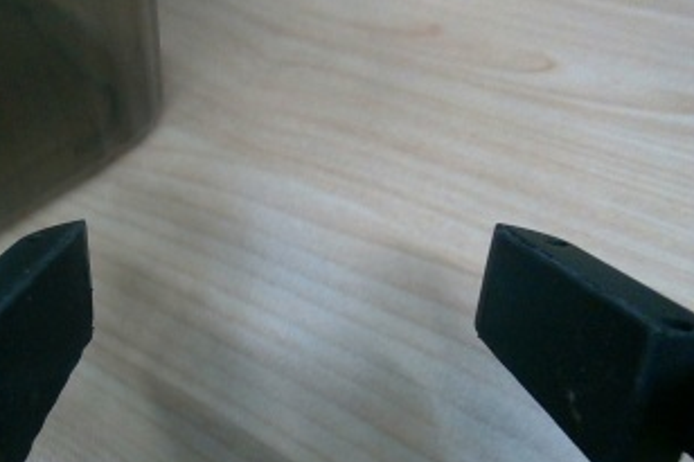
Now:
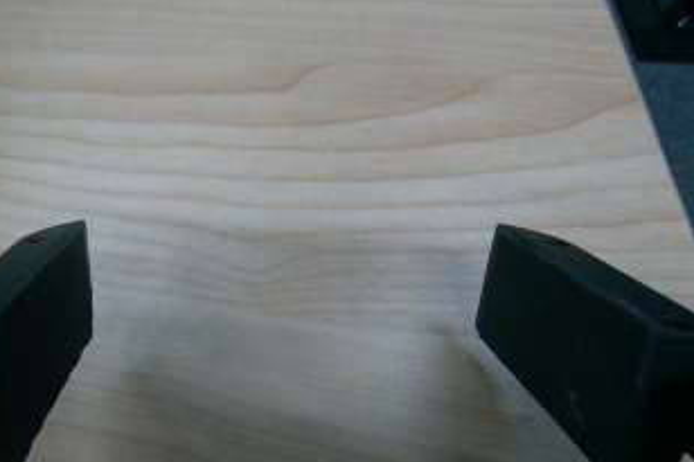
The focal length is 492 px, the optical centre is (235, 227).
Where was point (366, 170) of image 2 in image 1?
out of view
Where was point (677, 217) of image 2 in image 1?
out of view
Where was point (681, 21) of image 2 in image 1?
out of view
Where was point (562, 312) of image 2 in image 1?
on the gripper
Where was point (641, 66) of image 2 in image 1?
out of view
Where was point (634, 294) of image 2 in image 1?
on the gripper
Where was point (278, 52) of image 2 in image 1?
out of view
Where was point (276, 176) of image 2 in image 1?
out of view
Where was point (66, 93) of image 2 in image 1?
out of view
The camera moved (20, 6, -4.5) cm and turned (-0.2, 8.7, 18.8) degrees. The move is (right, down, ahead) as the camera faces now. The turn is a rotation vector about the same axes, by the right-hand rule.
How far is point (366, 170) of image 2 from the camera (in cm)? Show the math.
Match in image 1: out of view, so can't triangulate
Depth: about 13.3 cm
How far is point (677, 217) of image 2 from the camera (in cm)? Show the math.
Match in image 1: out of view, so can't triangulate
Depth: about 11.8 cm
